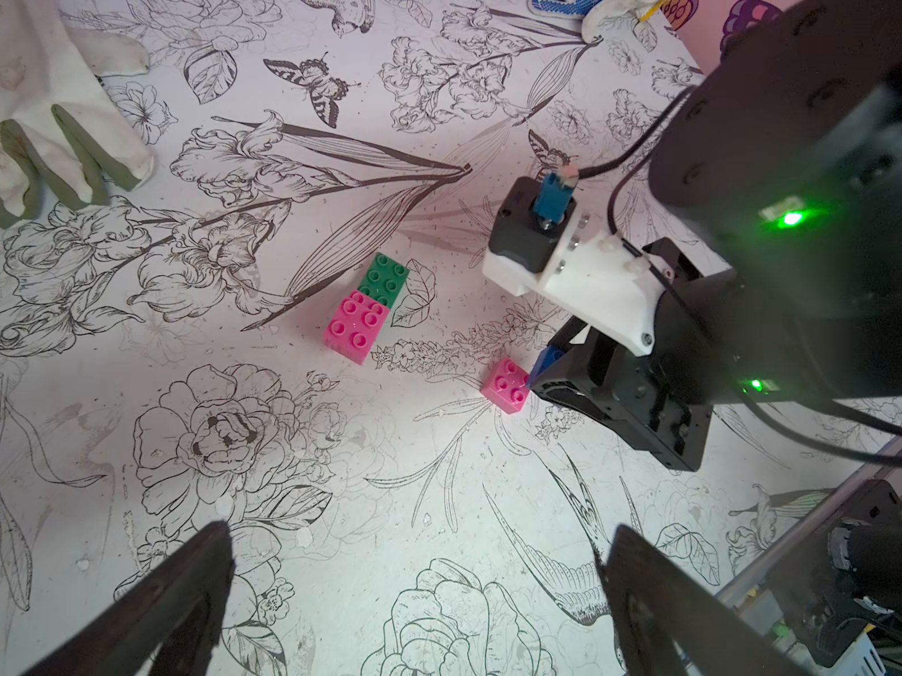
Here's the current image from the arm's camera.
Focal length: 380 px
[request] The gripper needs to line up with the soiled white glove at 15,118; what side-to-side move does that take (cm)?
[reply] From here, 30.7 cm to the left.
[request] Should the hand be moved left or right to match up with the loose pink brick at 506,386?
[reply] Looks like right.
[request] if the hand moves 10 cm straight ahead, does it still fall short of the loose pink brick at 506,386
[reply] yes
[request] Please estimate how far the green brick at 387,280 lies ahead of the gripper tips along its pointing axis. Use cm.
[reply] Something like 23.4 cm.
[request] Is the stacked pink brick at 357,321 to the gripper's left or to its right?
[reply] That's left.
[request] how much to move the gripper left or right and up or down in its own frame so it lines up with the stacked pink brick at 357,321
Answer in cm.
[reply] Shift 4.3 cm to the left and 2.2 cm down.
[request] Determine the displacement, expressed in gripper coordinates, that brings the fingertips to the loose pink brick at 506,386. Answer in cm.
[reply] Measured from the fingertips in the tool frame, the loose pink brick at 506,386 lies 6.9 cm to the right, 8.8 cm down and 19.3 cm forward.
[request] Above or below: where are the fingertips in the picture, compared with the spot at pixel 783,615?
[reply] The fingertips appear above the spot at pixel 783,615 in the picture.
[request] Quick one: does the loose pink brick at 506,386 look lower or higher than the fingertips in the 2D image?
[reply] In the 2D image, the loose pink brick at 506,386 appears higher than the fingertips.
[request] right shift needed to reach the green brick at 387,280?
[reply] no
